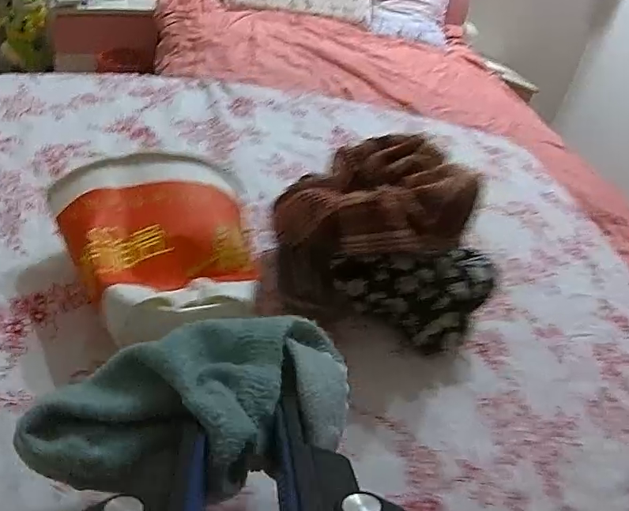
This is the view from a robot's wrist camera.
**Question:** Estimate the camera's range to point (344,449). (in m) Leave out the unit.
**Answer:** 0.172

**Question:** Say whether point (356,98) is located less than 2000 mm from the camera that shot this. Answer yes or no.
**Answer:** yes

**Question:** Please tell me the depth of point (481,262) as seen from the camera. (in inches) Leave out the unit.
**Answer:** 8.8

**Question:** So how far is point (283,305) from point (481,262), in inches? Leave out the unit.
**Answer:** 3.8

